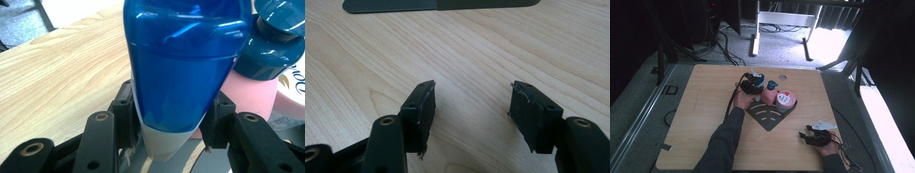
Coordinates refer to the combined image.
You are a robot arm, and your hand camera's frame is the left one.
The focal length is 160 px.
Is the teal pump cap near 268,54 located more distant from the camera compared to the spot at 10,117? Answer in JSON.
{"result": false}
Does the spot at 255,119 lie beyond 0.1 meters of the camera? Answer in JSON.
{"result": false}
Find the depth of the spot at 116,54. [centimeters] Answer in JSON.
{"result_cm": 24.5}
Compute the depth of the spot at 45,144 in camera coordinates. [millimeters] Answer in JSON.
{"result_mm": 57}
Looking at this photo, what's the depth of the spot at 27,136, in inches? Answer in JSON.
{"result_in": 7.3}
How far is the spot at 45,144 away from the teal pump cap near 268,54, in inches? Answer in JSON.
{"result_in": 4.2}
